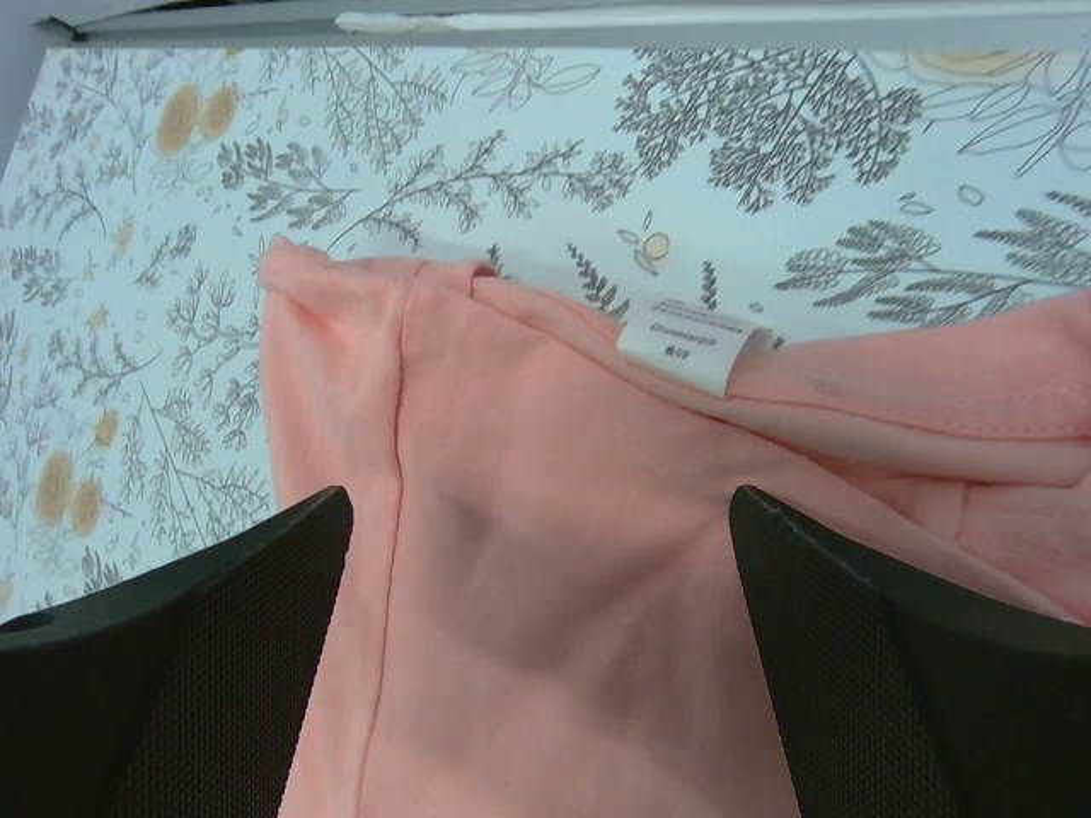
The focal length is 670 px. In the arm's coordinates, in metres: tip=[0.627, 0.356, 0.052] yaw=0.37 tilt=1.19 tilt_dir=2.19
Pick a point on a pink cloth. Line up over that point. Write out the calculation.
Pink cloth: pixel (539, 655)
Spot straight below the gripper: (573, 508)
Offset right in the image ≈ -0.013 m
Offset up in the image ≈ -0.034 m
Image right, in the arm's axes = (cos(yaw), sin(yaw)) = (cos(0.37), sin(0.37)) = (0.932, 0.362)
Image up, in the arm's axes = (-sin(yaw), cos(yaw)) = (-0.362, 0.932)
Move = offset right × image right + offset up × image up = -0.013 × (0.932, 0.362) + (-0.034) × (-0.362, 0.932) = (0.000, -0.036) m
Goal = tip + move = (0.627, 0.356) + (0.000, -0.036) = (0.627, 0.320) m
Distance to move = √(0.000² + (-0.036)²) = 0.036 m
Already lined up (within 0.02 m)? 0.036 ≥ 0.02, so no
